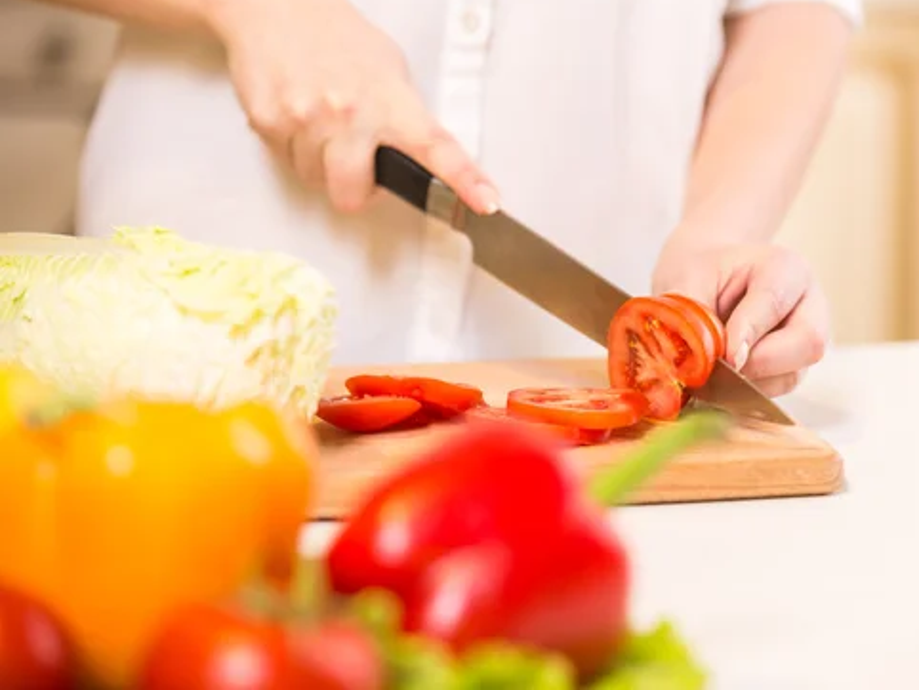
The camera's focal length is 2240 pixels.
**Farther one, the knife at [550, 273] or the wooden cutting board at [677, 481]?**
knife

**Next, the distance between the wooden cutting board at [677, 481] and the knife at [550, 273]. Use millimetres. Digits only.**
212

